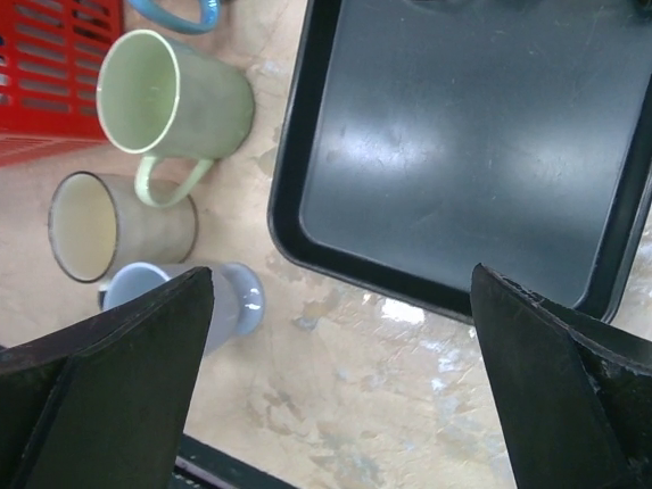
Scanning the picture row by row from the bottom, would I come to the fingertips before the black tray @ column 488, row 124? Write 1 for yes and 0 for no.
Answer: 1
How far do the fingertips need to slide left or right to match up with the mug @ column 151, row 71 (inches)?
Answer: 6.0 in to the left
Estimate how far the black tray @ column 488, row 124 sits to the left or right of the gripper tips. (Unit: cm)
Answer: 9.6 cm to the right
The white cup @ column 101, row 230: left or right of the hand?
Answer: left
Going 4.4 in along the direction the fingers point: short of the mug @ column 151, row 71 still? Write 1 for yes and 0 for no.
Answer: 1
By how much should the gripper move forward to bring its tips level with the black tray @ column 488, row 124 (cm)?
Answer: 15.6 cm
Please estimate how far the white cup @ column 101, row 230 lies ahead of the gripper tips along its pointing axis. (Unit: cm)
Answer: 15.8 cm
